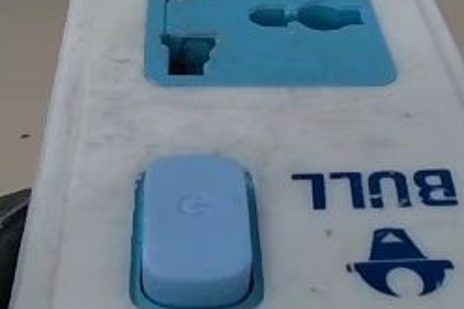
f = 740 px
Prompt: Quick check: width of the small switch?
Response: 1.0 cm

